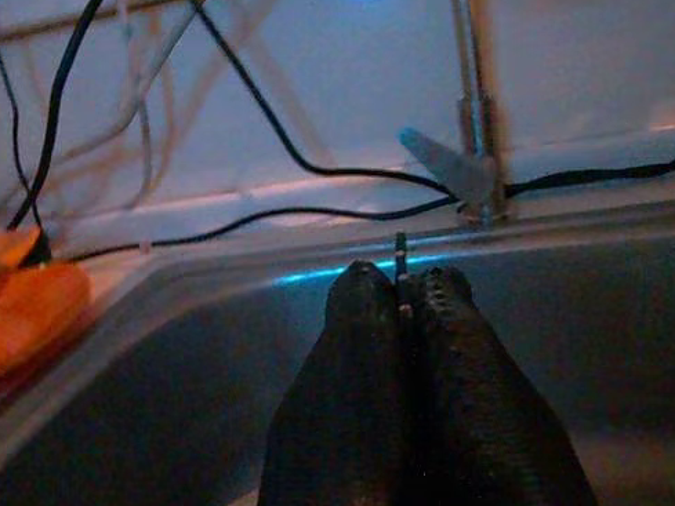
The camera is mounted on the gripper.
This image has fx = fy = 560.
<question>Depth to pixel (485, 466), please. Round it.</question>
<answer>6 cm</answer>
<question>Check which of pixel (312, 390) and pixel (460, 0) is farther from the camera.</question>
<answer>pixel (460, 0)</answer>
<question>What's the range from the camera to pixel (278, 188)? Round it.</question>
<answer>50 cm</answer>
<question>Looking at this photo, what's the depth of pixel (385, 221)? Round it.</question>
<answer>46 cm</answer>
<question>Tell me the distance between the camera and pixel (102, 316). Round it.</question>
<answer>40 cm</answer>
<question>distance from camera to pixel (540, 138)? Round it.</question>
<answer>44 cm</answer>
